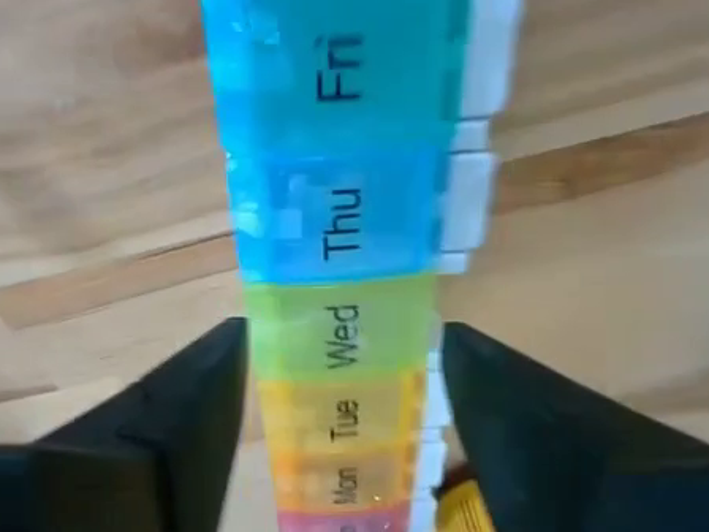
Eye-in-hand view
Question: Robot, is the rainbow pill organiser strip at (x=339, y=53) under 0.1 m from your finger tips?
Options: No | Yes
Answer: Yes

